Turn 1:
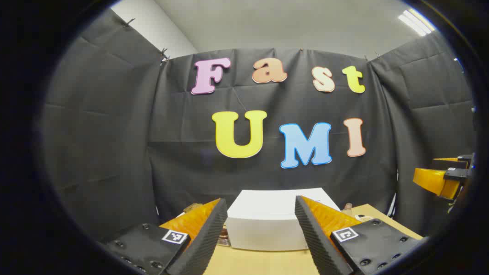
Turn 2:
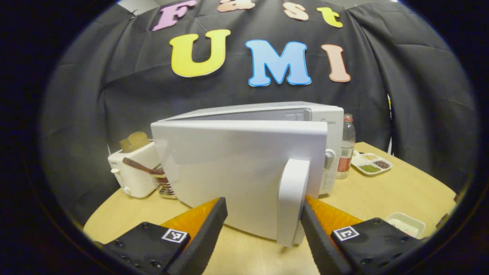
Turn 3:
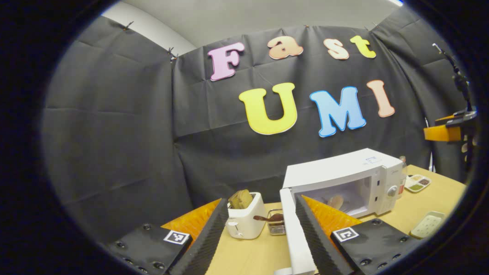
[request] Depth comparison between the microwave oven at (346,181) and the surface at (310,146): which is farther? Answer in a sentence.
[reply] Of the microwave oven at (346,181) and the surface at (310,146), the more distant from the viewpoint is the surface at (310,146).
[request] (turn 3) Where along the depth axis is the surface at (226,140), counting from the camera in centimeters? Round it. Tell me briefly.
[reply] The camera depth at the surface at (226,140) is 89 centimeters.
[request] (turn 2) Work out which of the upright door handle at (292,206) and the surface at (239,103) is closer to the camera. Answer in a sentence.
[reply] Looking at the upright door handle at (292,206) and the surface at (239,103), what sits nearer the lens is the upright door handle at (292,206).
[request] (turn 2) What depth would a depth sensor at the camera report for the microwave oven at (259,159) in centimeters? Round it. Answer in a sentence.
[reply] The microwave oven at (259,159) has a depth from the camera of 16 centimeters.
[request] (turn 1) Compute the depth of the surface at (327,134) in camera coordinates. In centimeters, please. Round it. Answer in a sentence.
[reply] Relative to the camera, the surface at (327,134) sits at a depth of 92 centimeters.
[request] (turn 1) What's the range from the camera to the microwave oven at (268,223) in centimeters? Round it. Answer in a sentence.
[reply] Looking through the camera, the microwave oven at (268,223) is about 46 centimeters away.
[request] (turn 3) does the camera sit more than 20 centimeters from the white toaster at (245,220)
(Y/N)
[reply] Y.
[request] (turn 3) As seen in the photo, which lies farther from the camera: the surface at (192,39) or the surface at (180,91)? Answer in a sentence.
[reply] When the surface at (192,39) and the surface at (180,91) are compared by camera distance, the farther is the surface at (192,39).
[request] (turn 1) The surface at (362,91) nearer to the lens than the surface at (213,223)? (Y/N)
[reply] N.
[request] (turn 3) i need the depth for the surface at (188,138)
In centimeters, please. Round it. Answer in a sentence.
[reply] The camera is separated from the surface at (188,138) by 92 centimeters.
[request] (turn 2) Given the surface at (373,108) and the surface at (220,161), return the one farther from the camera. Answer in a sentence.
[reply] Depth comparison of the surface at (373,108) and the surface at (220,161): the farther is the surface at (373,108).
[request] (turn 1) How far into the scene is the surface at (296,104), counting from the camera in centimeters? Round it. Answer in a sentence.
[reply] The range from the camera to the surface at (296,104) is 98 centimeters.
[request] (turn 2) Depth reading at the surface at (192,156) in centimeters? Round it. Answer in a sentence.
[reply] Measured from the camera, the surface at (192,156) is 22 centimeters away.
